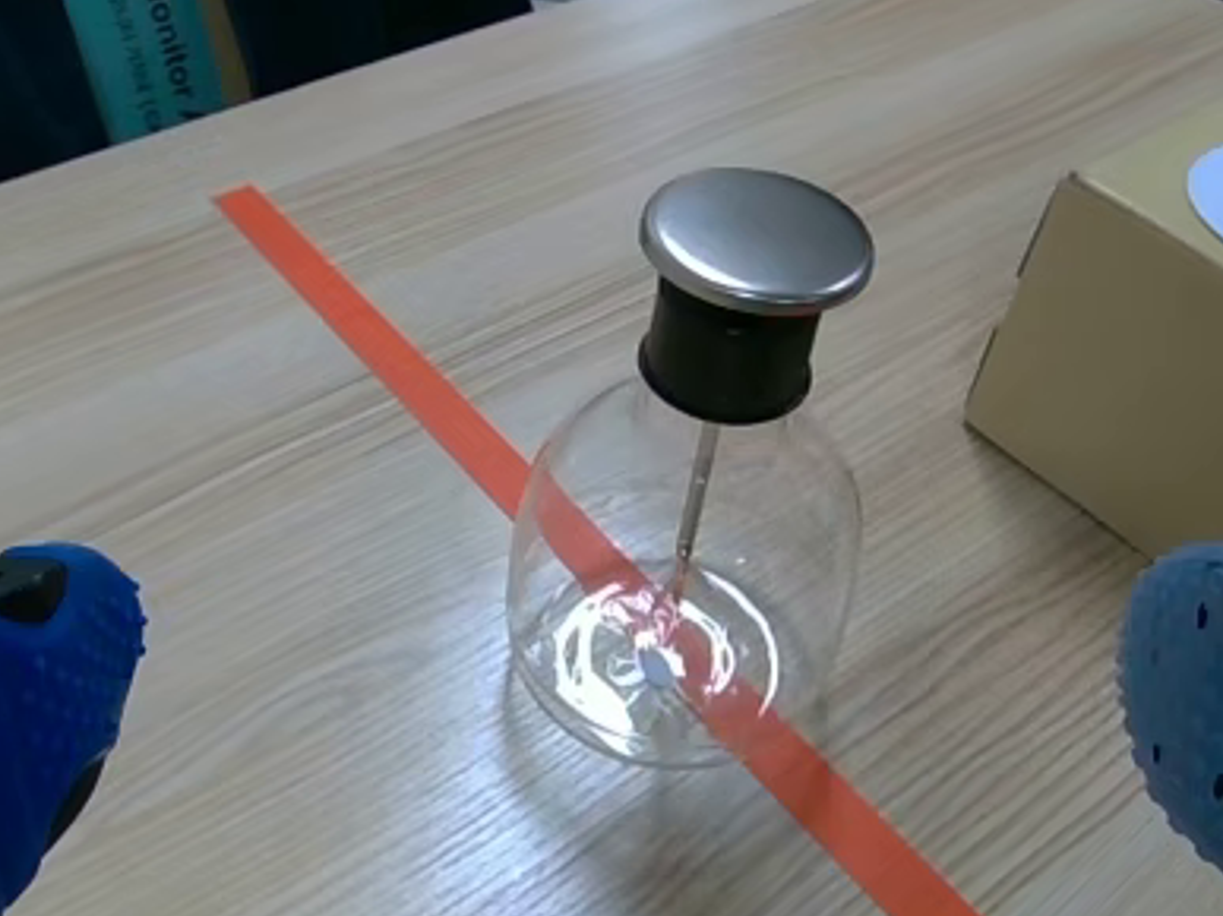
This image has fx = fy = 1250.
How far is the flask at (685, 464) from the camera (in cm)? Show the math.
Real span: about 8.0 cm
Edges: (543, 447), (854, 486)
Span in pixels = sqrt((854 - 543)^2 + (486 - 447)^2) = 313 px
Distance from the camera = focal length * real span / span in pixels = 1250 * 8.0 / 313 = 31.9 cm
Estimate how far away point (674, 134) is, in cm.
56.5
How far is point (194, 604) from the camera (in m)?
0.385
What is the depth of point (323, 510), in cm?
41.2
